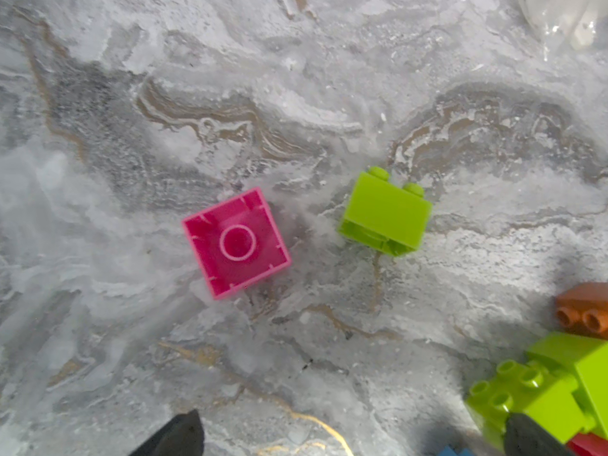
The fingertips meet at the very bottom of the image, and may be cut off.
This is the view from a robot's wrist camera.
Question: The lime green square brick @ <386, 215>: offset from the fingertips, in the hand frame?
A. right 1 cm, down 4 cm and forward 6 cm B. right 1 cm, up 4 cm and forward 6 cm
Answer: B

